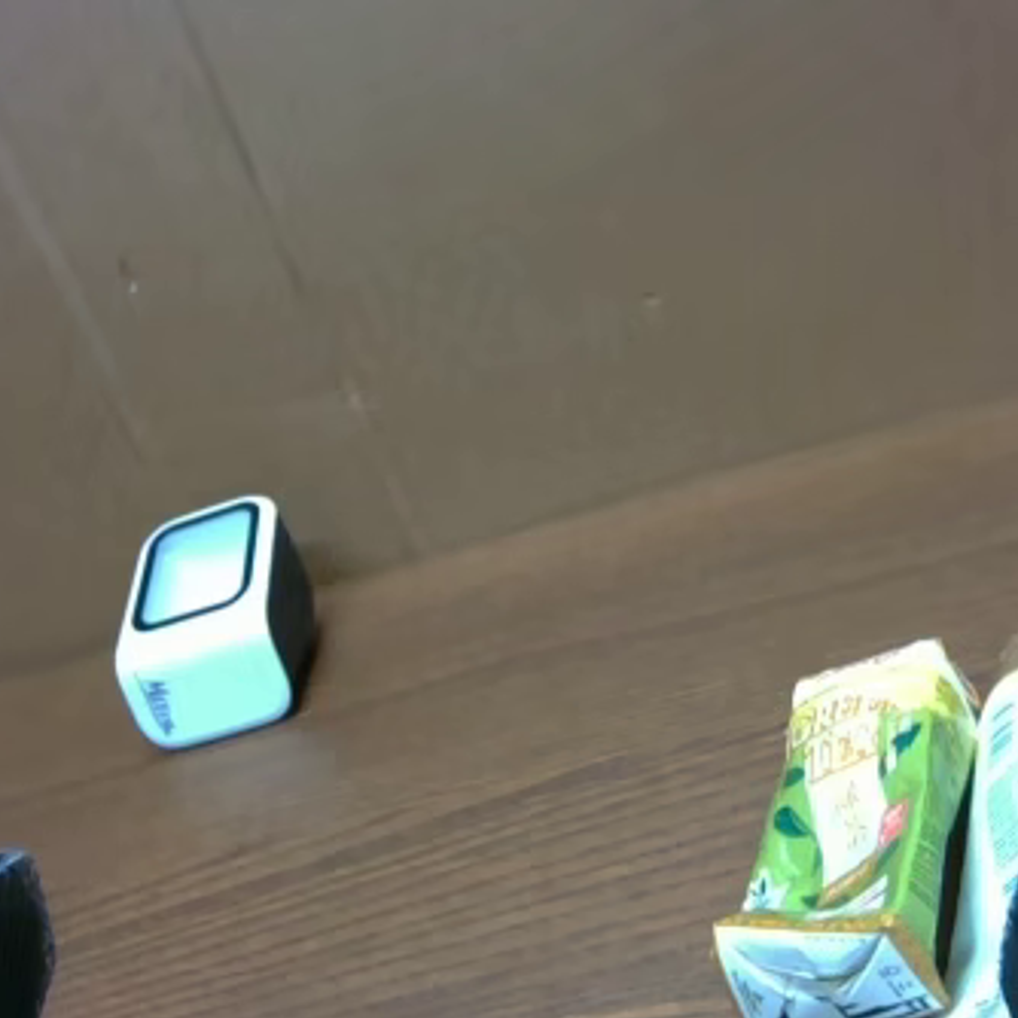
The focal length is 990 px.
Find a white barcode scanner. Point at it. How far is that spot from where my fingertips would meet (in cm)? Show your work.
Where the fingertips would meet: at (519, 907), depth ~ 9.5 cm
White barcode scanner: at (214, 638), depth ~ 51.0 cm
Forward = object depth - fingertip depth = 51.0 - 9.5 = 41.5 cm
Right of the fingertips ~ -15.8 cm
Down from the fingertips ~ 1.4 cm
Total distance = sqrt(forward**2 + right**2 + down**2) = sqrt(41.5**2 + (-15.8)**2 + 1.4**2) = 44.4 cm
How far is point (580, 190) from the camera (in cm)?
55.2
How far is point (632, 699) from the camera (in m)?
0.440
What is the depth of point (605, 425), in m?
0.611
